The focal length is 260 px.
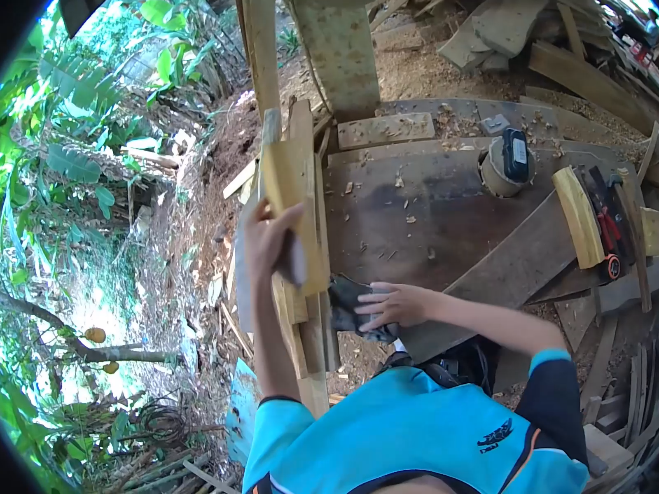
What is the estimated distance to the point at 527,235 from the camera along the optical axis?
15.07 inches

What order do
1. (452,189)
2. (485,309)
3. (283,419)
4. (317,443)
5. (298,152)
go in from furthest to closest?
(298,152)
(452,189)
(485,309)
(283,419)
(317,443)

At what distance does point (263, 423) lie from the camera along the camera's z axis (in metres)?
0.26

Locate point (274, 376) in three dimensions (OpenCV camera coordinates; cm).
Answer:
(-8.3, 18.7, 32.9)

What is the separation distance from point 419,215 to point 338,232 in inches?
6.69

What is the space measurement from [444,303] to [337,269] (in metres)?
0.23

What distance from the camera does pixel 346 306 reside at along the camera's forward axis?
0.48 metres

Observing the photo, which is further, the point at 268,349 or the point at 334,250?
the point at 334,250

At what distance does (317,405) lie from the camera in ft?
1.47

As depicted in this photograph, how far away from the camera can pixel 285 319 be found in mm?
455

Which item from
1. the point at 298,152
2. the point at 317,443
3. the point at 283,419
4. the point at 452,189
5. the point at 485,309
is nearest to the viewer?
the point at 317,443

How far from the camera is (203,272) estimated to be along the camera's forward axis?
3068 mm

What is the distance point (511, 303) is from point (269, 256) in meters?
0.43

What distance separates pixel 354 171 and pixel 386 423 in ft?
1.55

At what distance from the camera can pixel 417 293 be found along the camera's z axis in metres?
0.40

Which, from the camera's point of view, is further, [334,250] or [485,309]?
[334,250]

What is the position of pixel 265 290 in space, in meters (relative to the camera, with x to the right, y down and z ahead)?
(-0.085, 0.057, 0.328)

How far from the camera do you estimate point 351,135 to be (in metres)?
0.63

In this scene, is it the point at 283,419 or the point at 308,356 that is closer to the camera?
the point at 283,419

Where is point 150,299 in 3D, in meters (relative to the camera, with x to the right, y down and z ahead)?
(-5.177, 1.461, 5.856)

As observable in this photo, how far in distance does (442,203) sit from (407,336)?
0.885ft

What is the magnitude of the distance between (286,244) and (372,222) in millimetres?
236

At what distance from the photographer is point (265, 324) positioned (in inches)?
12.91
